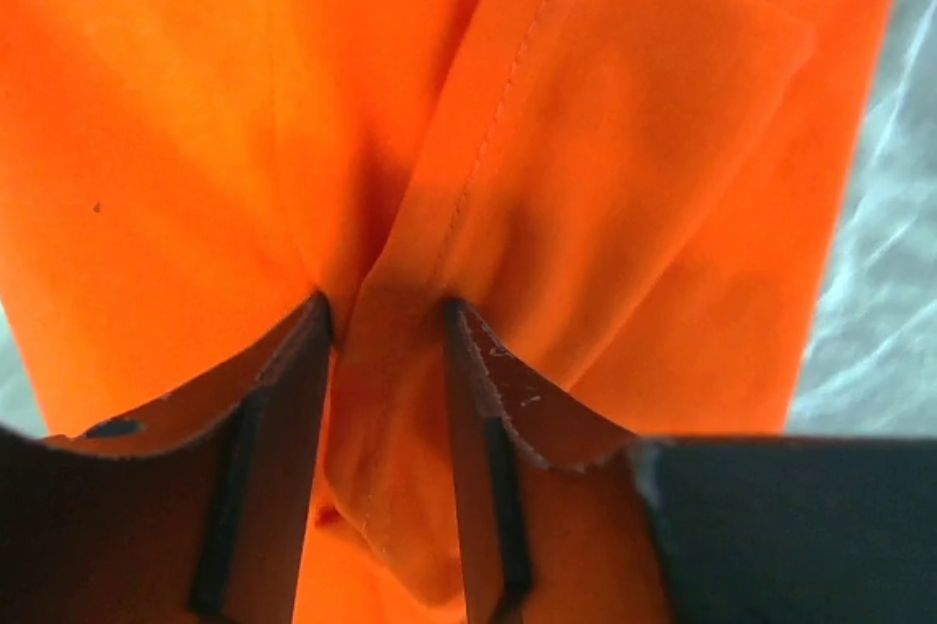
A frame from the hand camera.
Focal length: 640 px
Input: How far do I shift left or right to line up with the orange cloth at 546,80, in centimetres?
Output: 3.3 cm to the right
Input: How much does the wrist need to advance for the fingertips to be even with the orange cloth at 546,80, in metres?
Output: About 0.026 m
